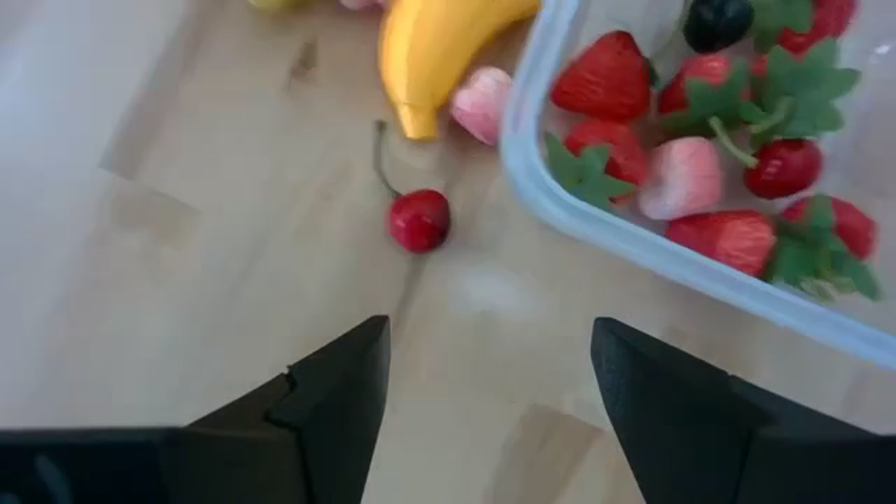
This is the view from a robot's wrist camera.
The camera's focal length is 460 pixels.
Input: Does the pink fruit at (682, 188) lie closer than 20 centimetres to the tips of the claw?
Output: yes
Input: If I wanted my jaws lined up with the strawberry at (602, 86), how far would I slide sideways? Answer in a sentence.
Output: Relative to the jaws, the side-to-side position of the strawberry at (602, 86) is 4.2 centimetres to the right.
Input: Which way is the cherry at (417, 210), left or right of the gripper jaws? Answer in a sentence.
Output: Horizontally, the cherry at (417, 210) is offset from the gripper to the left.
Input: Test item: indicate whether the smooth curved banana at (437, 30) is located left or right of the gripper. Answer in a sentence.
Output: To center on the smooth curved banana at (437, 30), the arm must translate left.
Input: How far should the end effector advance along its axis to be level with the cherry at (417, 210)? Answer in a sentence.
Output: Along the gripper's pointing direction, the cherry at (417, 210) lies ahead of the fingertips by 5.7 centimetres.
Input: Along the gripper's forward direction, how far do the fingertips have left to the strawberry at (602, 86)? Answer in a sentence.
Output: Moving straight along its axis, the tool tip reaches the level of the strawberry at (602, 86) after 7.1 centimetres.
